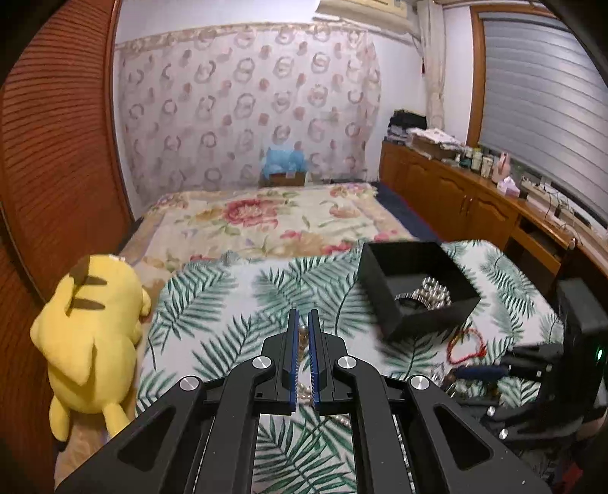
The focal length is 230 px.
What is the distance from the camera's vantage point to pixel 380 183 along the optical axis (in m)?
1.482

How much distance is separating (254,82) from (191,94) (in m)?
0.524

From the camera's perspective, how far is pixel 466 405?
129 millimetres

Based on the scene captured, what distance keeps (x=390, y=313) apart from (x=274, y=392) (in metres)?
0.201

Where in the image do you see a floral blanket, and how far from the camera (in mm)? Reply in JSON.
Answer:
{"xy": [265, 220], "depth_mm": 1050}

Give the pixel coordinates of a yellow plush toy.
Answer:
(91,327)

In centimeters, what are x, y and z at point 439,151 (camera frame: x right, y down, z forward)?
(101.6, -80.7, 140.2)

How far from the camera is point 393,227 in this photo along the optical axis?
105.1 centimetres

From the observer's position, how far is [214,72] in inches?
51.93

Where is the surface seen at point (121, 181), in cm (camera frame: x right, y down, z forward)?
(-90.6, -38.3, 85.4)

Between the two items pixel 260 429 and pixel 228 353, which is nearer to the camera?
pixel 260 429

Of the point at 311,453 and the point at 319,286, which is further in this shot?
the point at 319,286

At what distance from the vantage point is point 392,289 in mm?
317

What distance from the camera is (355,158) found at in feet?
6.672

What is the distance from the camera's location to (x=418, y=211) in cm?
176.3

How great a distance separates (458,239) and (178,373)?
1.711 meters

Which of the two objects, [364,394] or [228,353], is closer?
[364,394]

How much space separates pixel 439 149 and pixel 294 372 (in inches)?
73.91

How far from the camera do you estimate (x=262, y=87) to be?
151.8 cm
